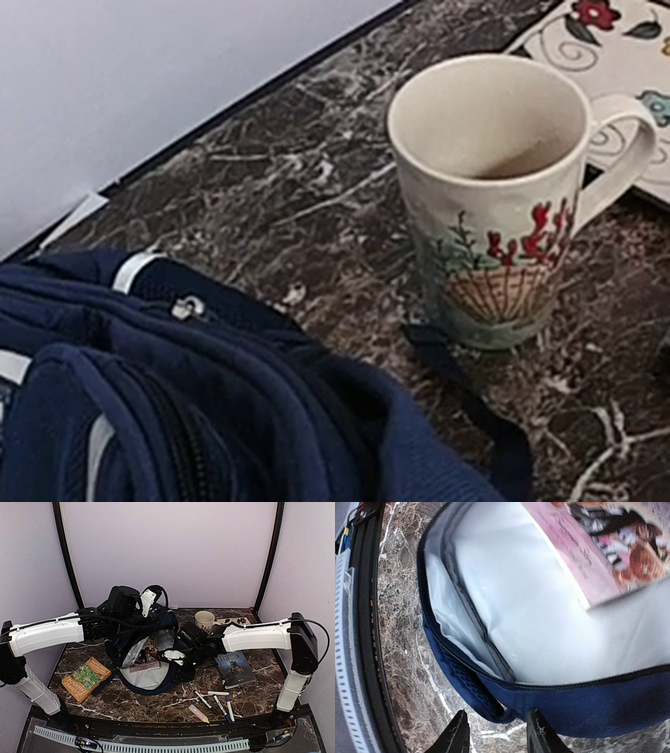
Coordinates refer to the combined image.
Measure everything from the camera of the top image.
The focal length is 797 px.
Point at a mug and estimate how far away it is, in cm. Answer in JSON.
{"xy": [494, 193], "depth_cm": 32.1}
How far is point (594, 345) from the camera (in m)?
0.418
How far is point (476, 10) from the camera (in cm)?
63.7
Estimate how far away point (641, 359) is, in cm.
40.7
